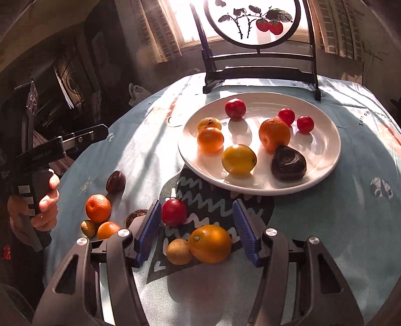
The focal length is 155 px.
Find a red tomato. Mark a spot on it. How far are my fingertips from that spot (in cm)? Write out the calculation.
Where the fingertips would meet: at (199, 205), depth ≈ 12.9 cm
Red tomato: at (174, 212), depth ≈ 16.0 cm
Forward = object depth - fingertip depth = 16.0 - 12.9 = 3.1 cm
Right of the fingertips ≈ -2.8 cm
Down from the fingertips ≈ 1.7 cm
Distance = sqrt(forward^2 + right^2 + down^2) = sqrt(3.1^2 + (-2.8)^2 + 1.7^2) = 4.5 cm
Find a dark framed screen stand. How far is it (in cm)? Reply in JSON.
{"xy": [260, 72], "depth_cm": 38.7}
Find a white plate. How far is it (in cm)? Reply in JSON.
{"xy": [327, 160], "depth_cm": 14.2}
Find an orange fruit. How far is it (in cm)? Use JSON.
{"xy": [210, 242], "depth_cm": 11.3}
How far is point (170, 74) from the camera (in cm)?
120.6
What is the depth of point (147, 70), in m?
1.28
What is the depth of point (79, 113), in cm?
219.9
